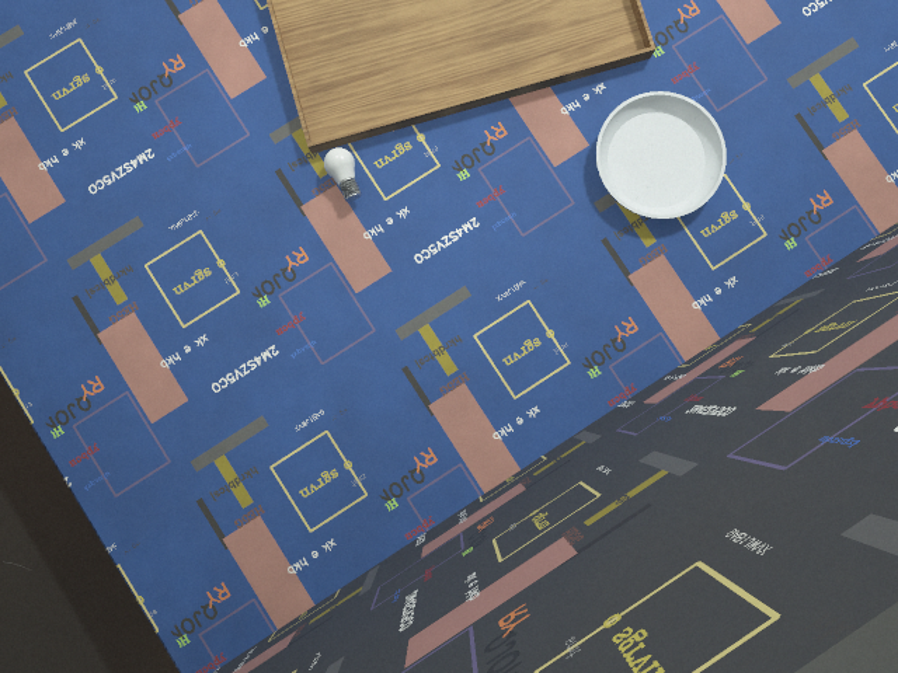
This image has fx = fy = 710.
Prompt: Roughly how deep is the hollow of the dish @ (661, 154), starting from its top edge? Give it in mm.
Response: Roughly 11 mm.

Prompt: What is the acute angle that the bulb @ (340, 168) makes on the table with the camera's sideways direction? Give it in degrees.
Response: Roughly 67 deg.

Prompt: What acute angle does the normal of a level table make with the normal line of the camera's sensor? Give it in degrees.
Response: Roughly 4 deg.

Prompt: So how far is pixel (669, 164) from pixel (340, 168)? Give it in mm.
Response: Roughly 218 mm.

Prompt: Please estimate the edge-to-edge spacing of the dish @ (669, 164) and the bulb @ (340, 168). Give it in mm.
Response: Roughly 155 mm.

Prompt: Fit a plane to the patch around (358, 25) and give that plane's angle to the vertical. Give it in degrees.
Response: Roughly 90 deg.

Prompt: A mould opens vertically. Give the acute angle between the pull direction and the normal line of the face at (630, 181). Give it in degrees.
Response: Roughly 0 deg.

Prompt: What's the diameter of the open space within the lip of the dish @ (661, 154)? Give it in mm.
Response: Roughly 81 mm.

